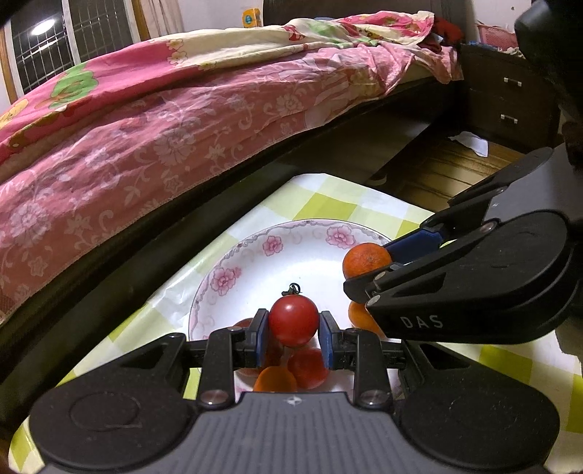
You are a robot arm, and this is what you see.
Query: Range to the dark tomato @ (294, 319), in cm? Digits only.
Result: 13.8
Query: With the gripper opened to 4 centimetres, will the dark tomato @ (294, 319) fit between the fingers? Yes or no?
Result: Yes
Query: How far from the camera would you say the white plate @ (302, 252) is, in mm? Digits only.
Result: 251
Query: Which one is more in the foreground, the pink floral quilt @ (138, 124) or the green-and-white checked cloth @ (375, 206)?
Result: pink floral quilt
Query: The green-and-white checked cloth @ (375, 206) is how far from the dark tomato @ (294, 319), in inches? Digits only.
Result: 8.2
